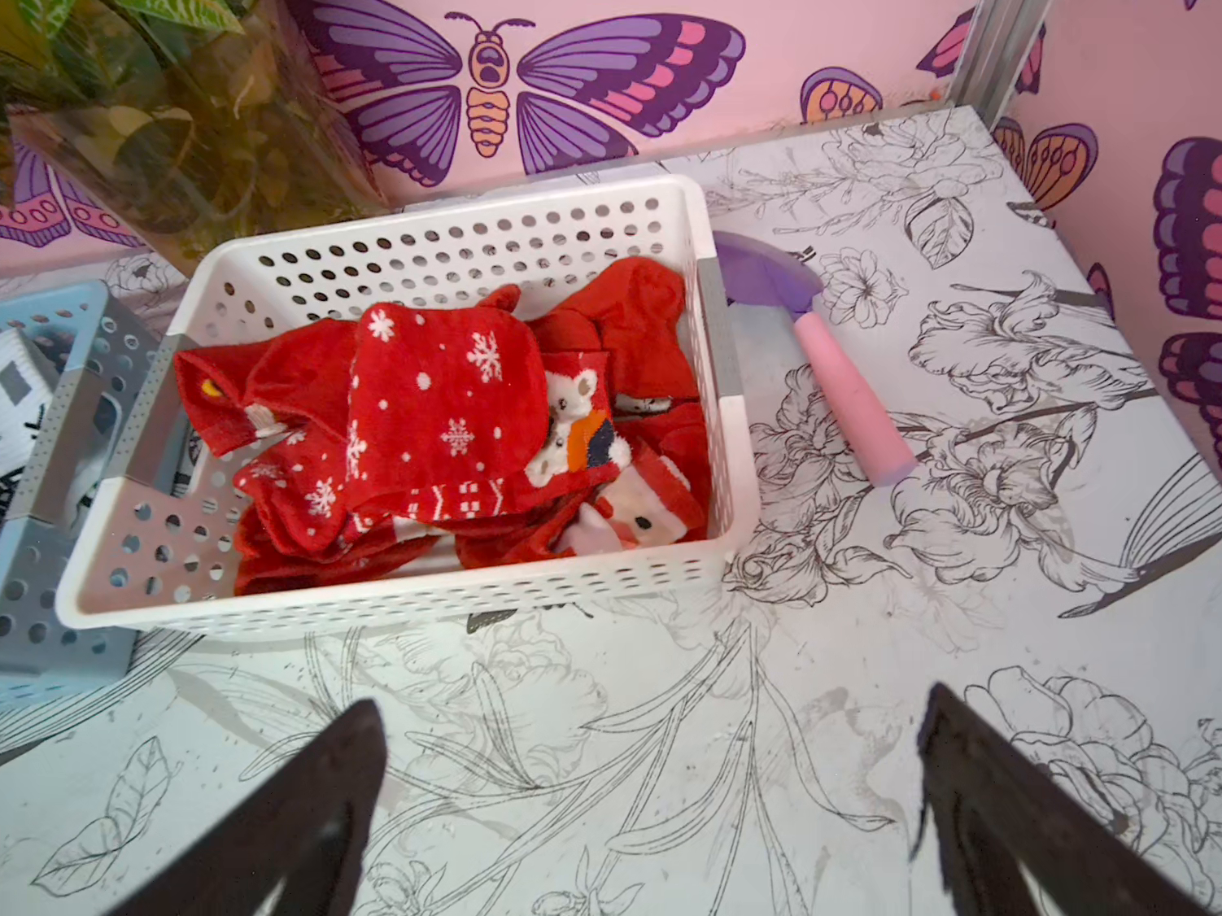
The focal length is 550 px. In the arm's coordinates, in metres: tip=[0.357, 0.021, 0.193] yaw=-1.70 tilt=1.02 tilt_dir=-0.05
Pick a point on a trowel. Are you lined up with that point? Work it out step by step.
Trowel: at (848, 380)
Where the gripper would land if it went straight down: (704, 763)
Gap right in the picture ≈ 0.087 m
Gap up in the picture ≈ 0.170 m
Picture right, in the arm's axes = (cos(yaw), sin(yaw)) = (cos(-1.70), sin(-1.70)) = (-0.129, -0.992)
Picture up, in the arm's axes = (-sin(yaw), cos(yaw)) = (0.992, -0.129)
Move = gap right × picture right + gap up × picture up = 0.087 × (-0.129, -0.992) + 0.170 × (0.992, -0.129) = (0.157, -0.108) m
Target = tip + move = (0.357, 0.021) + (0.157, -0.108) = (0.514, -0.087) m
Distance to move = √(0.157² + (-0.108)²) = 0.191 m
Lined up (within 0.02 m)? 0.191 ≥ 0.02, so no
